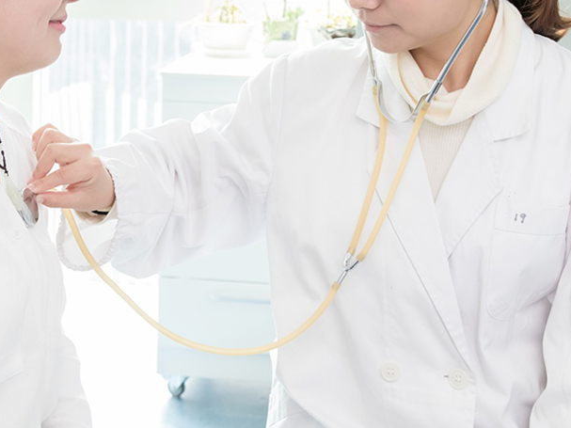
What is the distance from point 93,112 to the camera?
3148mm

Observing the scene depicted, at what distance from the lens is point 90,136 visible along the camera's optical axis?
3.17 m

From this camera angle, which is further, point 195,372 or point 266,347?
point 195,372

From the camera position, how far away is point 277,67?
1331 millimetres

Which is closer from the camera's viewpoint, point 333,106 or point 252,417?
point 333,106

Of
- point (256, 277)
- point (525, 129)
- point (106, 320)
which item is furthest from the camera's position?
point (106, 320)

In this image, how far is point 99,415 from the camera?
2.43 meters

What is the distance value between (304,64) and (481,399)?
1.79ft

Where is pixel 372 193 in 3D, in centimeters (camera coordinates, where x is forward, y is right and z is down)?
(119, 12, -3)

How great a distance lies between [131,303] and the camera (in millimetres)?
1261

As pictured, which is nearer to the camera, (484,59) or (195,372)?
(484,59)

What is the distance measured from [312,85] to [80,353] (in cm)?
173

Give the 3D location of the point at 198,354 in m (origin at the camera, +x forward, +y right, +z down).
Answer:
(2.41, -0.24, 0.39)

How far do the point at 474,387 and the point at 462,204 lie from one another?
0.80 ft

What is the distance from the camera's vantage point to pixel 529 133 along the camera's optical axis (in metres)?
1.18

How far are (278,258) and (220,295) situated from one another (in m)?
1.10

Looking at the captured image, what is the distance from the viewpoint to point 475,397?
1.16m

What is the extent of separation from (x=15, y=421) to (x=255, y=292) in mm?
1371

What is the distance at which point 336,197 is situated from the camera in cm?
122

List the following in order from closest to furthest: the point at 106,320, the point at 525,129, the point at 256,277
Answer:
the point at 525,129 → the point at 256,277 → the point at 106,320

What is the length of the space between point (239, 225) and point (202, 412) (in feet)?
4.04

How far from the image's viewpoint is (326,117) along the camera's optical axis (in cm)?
127

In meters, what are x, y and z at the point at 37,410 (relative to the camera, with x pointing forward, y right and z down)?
(1.07, -0.31, 0.24)
